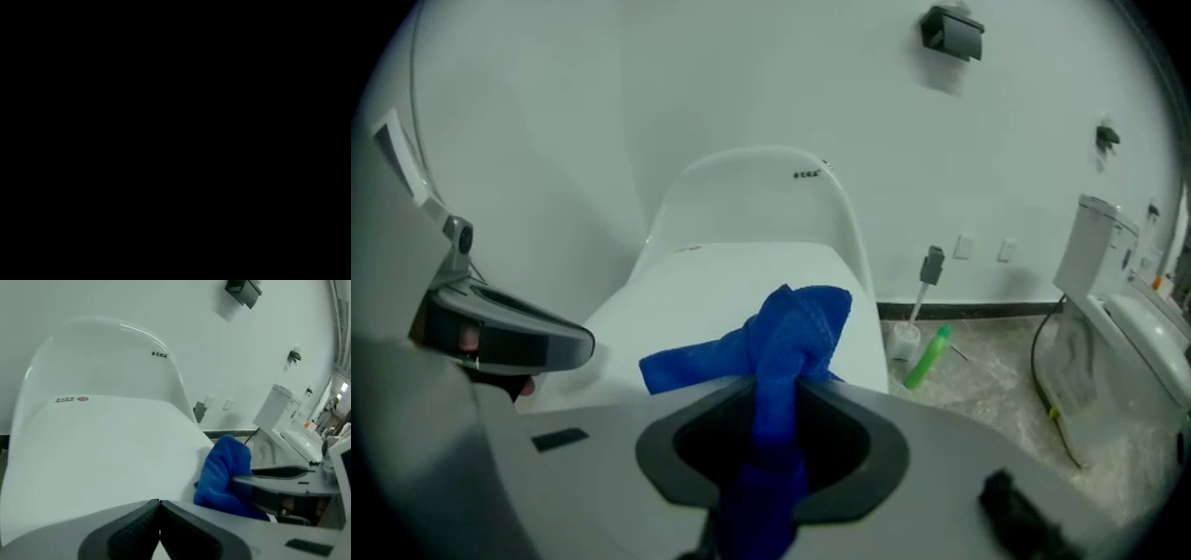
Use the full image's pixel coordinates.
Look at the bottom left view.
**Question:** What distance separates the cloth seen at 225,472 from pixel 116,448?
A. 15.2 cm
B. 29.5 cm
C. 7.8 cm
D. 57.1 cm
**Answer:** A

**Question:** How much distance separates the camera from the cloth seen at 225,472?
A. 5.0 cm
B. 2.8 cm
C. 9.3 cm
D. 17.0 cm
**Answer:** D

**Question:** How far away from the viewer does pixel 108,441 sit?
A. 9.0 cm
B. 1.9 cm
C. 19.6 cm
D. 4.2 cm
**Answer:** C

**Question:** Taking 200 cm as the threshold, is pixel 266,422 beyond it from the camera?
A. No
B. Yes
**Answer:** A

